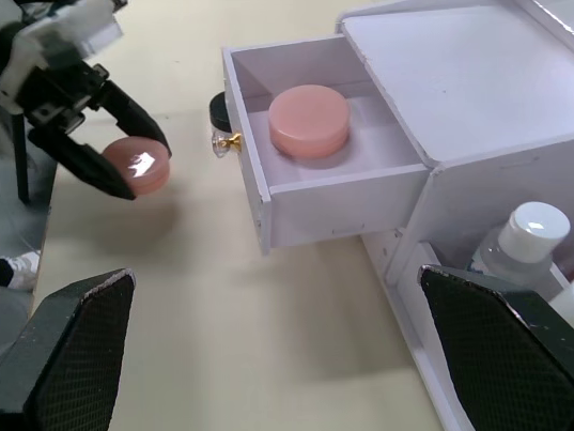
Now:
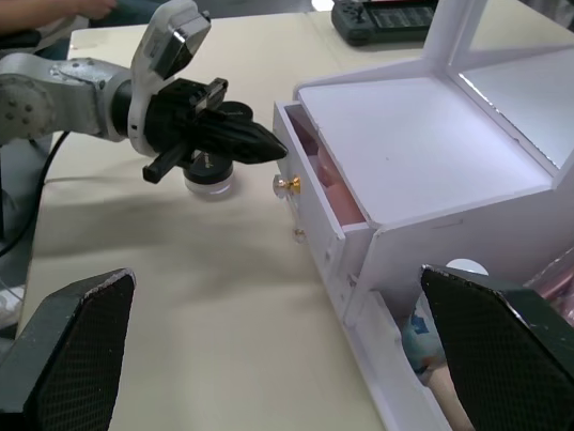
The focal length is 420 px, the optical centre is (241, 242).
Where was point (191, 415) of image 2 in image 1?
[216, 372]
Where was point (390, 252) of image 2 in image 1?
[447, 196]
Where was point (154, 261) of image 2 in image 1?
[178, 212]
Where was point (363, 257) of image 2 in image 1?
[415, 202]
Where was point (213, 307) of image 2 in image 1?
[241, 260]
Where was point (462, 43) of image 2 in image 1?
out of view
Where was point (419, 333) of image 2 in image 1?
hidden
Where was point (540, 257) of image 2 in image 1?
out of view
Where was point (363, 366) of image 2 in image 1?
[406, 327]
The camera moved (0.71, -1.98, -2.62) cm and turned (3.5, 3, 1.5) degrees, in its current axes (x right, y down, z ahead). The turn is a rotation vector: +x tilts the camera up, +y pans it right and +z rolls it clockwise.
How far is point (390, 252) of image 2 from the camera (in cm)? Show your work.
In image 1: (447, 196)
Lens distortion: small
Without the rotation = (447, 196) rotated by (-3.5, -3, -1.5) degrees = (419, 218)
Disparity in y = 218 - 252 = -34 px
Pixels from centre = 218 - 242 = -24 px
Depth = (focal length * move down - pixels from centre * move ahead) / disparity = (420 * (-1.98) - (-24) * (-2.62)) / (-34) = (-831.6 - 62.88) / (-34) = -894.48 / (-34) = 26.3 cm
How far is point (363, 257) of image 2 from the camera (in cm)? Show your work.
In image 1: (415, 202)
Lens distortion: small
Without the rotation = (415, 202) rotated by (-3.5, -3, -1.5) degrees = (388, 224)
Disparity in y = 224 - 257 = -33 px
Pixels from centre = 224 - 242 = -18 px
Depth = (focal length * move down - pixels from centre * move ahead) / disparity = (420 * (-1.98) - (-18) * (-2.62)) / (-33) = (-831.6 - 47.16) / (-33) = -878.76 / (-33) = 26.6 cm
